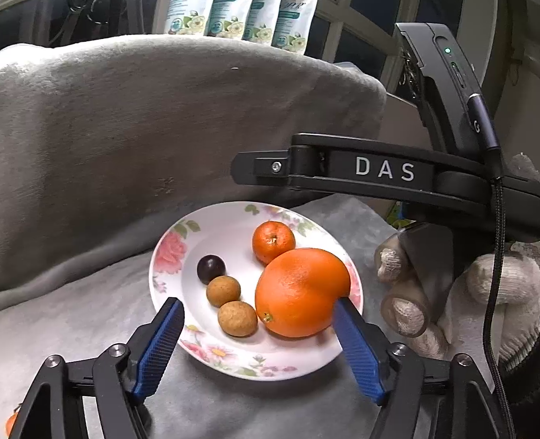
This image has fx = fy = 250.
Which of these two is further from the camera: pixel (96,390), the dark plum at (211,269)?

dark plum at (211,269)

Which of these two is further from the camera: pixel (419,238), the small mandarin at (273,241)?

small mandarin at (273,241)

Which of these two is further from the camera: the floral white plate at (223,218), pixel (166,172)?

floral white plate at (223,218)

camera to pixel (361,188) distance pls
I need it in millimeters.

76

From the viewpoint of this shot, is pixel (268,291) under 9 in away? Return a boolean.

true

